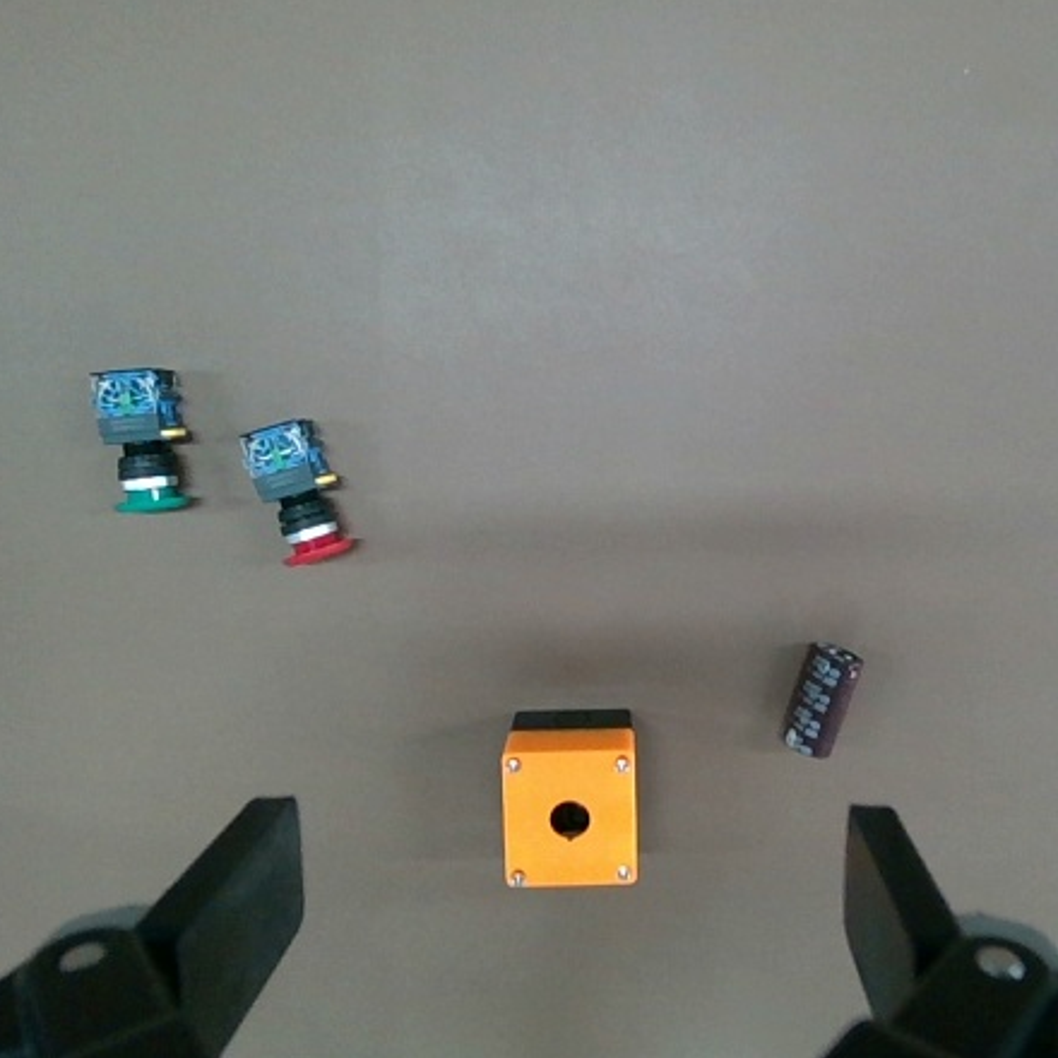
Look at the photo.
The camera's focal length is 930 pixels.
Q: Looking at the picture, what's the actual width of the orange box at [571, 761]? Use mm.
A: 72 millimetres
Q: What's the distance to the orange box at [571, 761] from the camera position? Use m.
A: 0.502 metres
